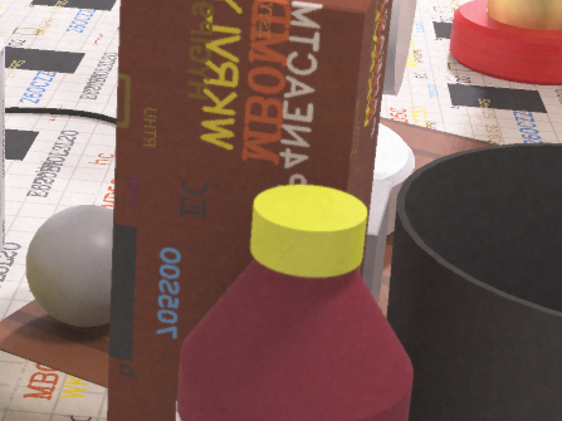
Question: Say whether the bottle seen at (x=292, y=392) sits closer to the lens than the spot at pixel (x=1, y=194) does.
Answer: Yes

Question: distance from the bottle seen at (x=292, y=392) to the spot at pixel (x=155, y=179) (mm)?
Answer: 89

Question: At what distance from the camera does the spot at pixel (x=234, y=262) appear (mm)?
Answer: 409

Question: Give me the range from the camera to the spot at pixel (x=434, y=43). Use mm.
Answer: 1046

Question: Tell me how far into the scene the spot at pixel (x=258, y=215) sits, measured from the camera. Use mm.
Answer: 351

